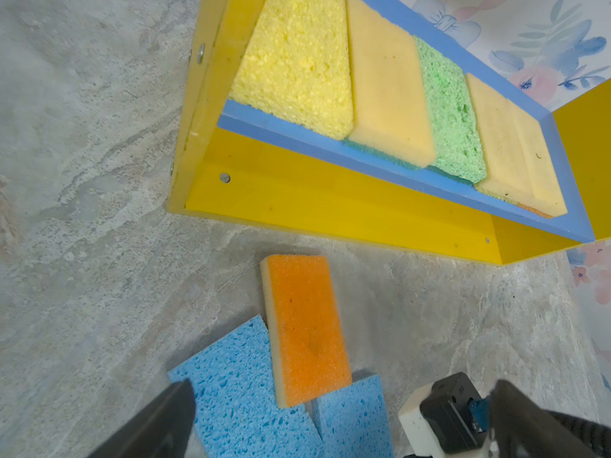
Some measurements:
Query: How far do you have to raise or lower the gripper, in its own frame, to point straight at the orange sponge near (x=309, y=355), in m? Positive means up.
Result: -0.13
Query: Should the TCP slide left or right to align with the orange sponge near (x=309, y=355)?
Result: left
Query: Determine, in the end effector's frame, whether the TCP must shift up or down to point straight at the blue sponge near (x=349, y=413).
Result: down
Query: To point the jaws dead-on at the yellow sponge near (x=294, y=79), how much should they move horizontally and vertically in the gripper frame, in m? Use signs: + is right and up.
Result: (-0.02, 0.08)
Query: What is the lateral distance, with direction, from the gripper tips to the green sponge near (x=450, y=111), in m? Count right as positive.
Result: 0.10
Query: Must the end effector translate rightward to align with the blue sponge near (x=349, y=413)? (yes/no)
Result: yes
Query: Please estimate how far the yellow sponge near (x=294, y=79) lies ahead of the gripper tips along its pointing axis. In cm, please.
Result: 13
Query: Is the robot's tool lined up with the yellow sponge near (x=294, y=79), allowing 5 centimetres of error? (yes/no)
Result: no
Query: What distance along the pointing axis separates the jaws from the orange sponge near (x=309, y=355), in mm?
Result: 127
